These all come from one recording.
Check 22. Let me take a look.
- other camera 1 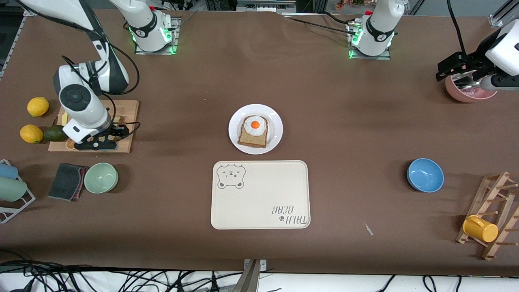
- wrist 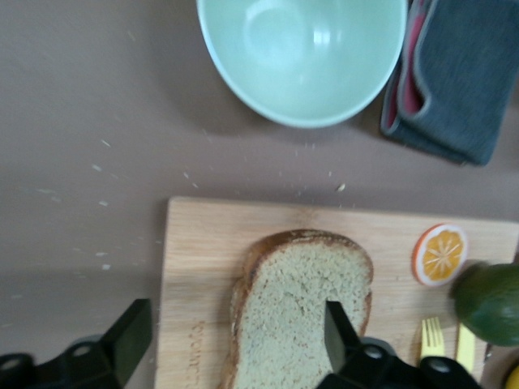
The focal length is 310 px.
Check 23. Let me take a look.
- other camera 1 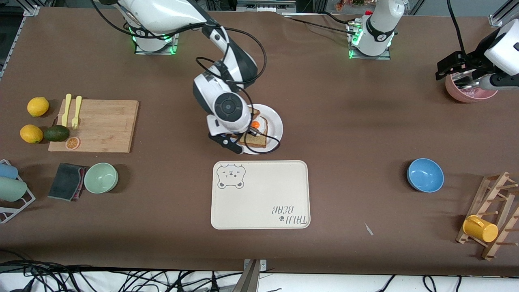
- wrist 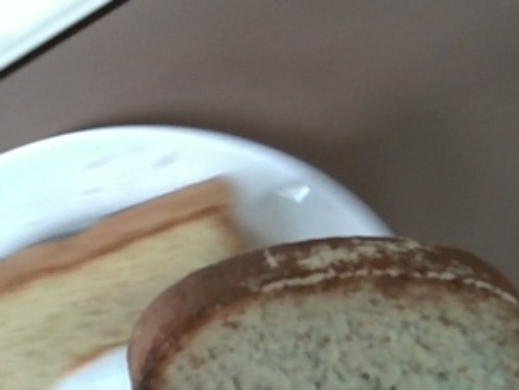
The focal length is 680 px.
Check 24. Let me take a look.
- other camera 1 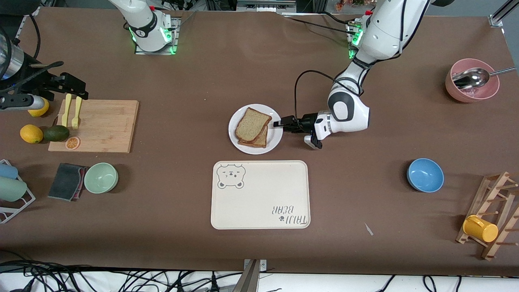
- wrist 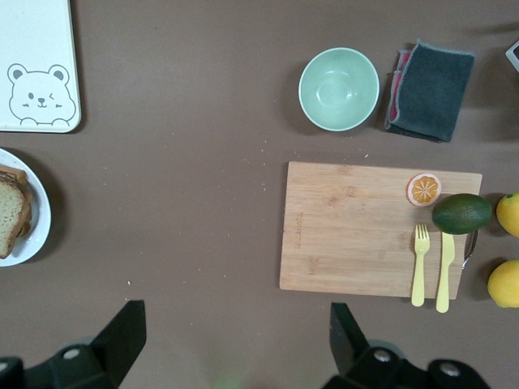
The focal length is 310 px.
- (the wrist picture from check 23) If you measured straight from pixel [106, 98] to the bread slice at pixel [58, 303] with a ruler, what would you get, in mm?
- 76 mm.
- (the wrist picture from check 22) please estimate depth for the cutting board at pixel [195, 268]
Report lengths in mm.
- 217 mm.
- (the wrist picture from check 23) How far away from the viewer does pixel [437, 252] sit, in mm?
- 159 mm.
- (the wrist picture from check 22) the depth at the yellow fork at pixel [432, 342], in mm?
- 285 mm.
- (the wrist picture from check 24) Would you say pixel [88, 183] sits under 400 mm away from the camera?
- No.
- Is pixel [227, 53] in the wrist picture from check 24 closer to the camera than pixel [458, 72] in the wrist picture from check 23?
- No.
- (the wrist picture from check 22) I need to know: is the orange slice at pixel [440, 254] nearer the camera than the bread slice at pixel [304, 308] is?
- No.
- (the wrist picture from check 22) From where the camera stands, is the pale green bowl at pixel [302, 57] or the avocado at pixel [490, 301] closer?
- The pale green bowl.
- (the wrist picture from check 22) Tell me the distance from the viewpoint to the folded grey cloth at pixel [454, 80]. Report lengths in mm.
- 244 mm.
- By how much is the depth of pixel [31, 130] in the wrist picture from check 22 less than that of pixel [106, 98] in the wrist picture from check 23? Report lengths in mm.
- 59 mm.
